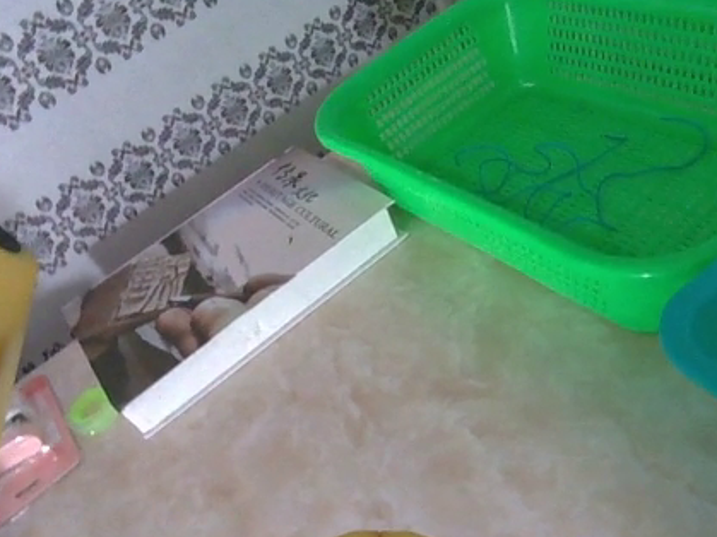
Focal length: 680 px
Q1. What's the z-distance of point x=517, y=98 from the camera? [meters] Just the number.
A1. 0.66

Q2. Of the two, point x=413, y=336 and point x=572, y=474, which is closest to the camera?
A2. point x=572, y=474

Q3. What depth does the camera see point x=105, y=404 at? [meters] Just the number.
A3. 0.55

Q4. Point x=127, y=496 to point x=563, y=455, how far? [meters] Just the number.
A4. 0.31

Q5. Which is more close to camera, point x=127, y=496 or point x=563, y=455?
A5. point x=563, y=455

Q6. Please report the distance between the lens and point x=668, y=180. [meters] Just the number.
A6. 0.51

